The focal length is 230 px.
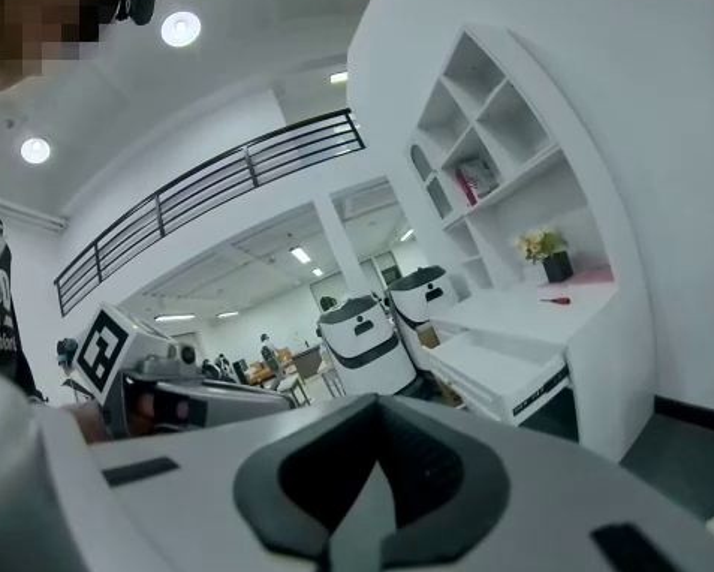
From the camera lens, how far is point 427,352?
0.972 metres

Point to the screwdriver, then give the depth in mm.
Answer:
[559,301], 652 mm

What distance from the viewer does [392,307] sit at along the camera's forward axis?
84.65 inches

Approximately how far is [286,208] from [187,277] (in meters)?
2.332

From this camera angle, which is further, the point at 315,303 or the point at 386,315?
the point at 315,303

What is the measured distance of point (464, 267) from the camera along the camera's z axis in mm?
1476

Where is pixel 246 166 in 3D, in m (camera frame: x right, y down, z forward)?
(-1.562, -1.643, 2.832)

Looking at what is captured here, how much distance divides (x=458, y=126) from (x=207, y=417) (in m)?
1.710

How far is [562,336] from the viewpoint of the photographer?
0.473m

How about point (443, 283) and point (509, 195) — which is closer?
point (509, 195)

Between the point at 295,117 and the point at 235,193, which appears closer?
the point at 235,193

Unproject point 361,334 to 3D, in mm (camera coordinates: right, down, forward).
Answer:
(32, 395, 1808)

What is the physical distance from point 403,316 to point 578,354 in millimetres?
1565

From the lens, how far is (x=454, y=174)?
123.3cm

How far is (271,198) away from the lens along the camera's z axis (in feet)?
8.725

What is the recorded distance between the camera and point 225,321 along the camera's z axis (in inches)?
214.18

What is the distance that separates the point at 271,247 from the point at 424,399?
3.630 metres

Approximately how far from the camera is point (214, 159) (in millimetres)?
2783
